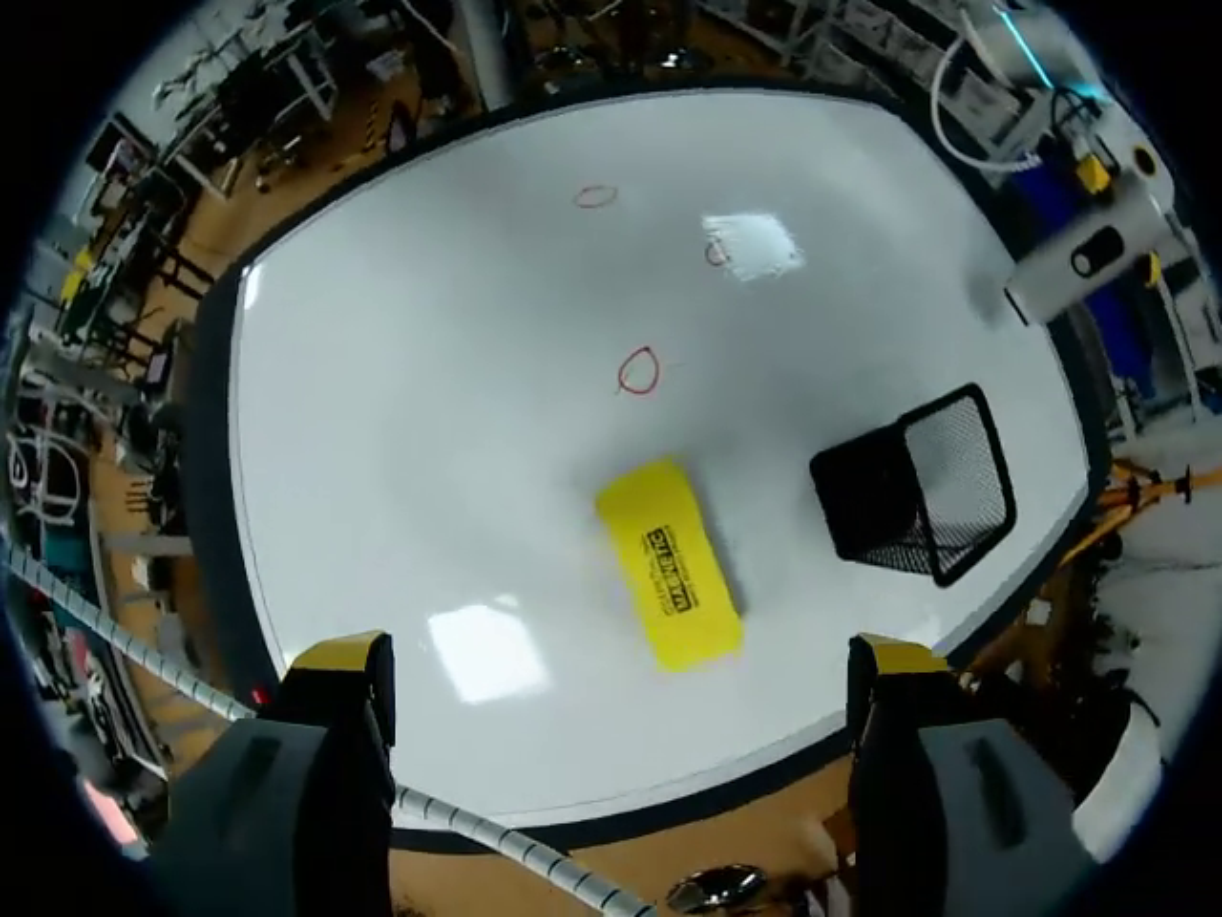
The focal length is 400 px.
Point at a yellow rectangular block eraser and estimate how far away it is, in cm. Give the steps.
Location: (646, 507)
Edge pixels: (629, 582), (710, 549)
Span in pixels = sqrt((710 - 629)**2 + (582 - 549)**2) = 87 px
Physical span ~ 4.5 cm
Depth = focal length * physical span / span in pixels = 400 * 4.5 / 87 = 20.7 cm
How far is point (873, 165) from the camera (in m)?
0.279
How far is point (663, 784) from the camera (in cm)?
20.7
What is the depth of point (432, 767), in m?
0.207
